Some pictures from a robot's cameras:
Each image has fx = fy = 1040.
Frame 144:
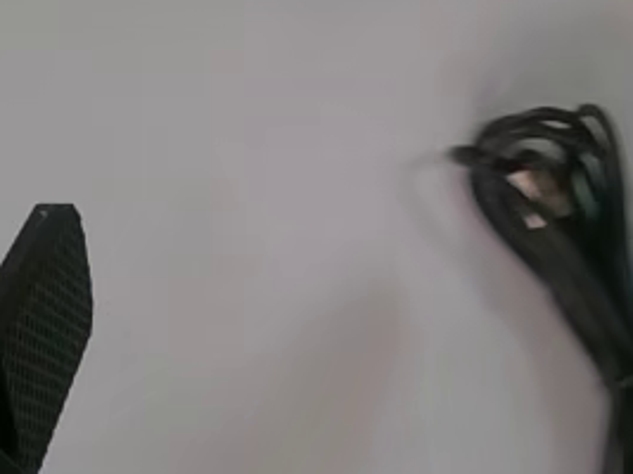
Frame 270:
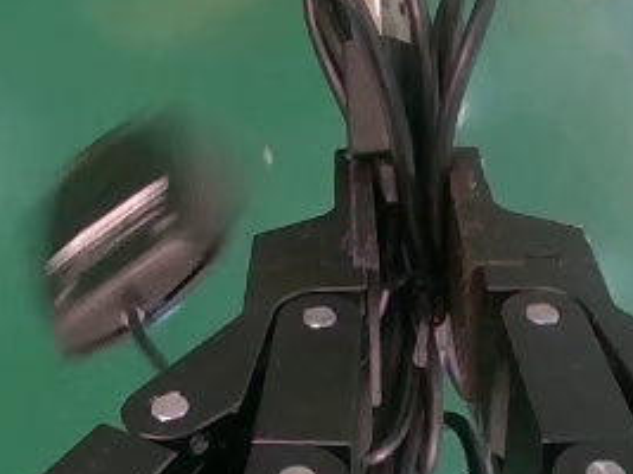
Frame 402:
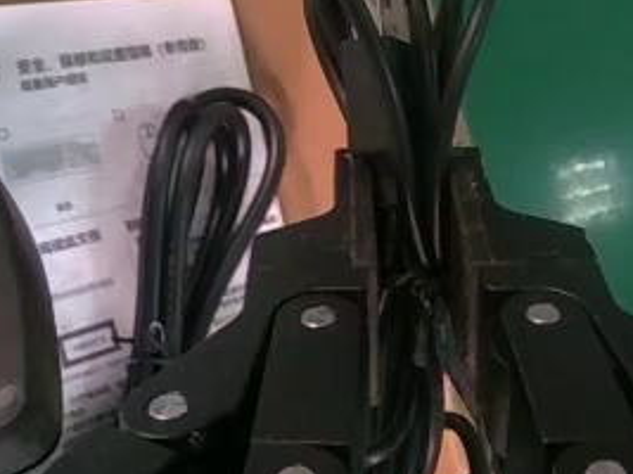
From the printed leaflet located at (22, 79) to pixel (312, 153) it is 11 cm.
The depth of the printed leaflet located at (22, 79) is 33 cm.
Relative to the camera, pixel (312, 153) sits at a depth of 38 cm.
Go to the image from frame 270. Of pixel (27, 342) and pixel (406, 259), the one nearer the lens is pixel (406, 259).
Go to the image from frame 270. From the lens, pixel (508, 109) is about 134 cm away.
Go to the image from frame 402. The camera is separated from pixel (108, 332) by 34 cm.
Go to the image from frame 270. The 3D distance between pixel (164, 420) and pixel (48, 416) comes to 56 cm.
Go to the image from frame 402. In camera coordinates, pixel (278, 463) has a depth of 9 cm.
